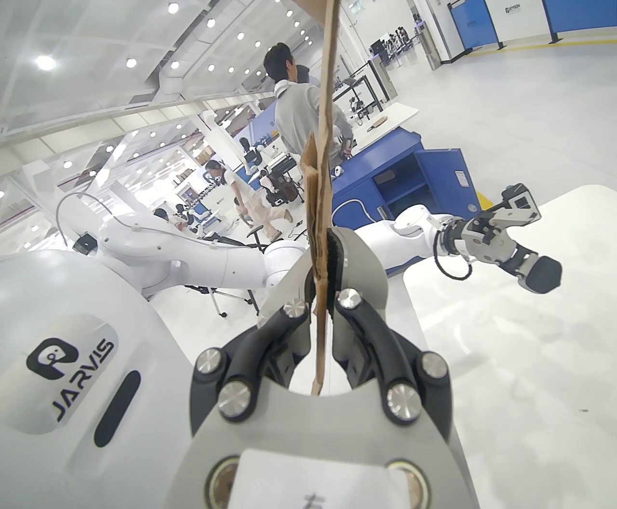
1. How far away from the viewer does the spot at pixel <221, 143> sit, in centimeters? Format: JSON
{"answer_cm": 587.2}
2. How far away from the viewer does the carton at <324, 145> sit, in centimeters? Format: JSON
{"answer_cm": 9.1}
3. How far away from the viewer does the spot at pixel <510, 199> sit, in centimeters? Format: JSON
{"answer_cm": 36.9}
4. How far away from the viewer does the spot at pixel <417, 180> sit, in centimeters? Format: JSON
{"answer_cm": 135.0}
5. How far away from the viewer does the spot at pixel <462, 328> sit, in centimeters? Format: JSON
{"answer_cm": 53.9}
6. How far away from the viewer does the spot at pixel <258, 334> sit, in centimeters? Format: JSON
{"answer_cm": 7.7}
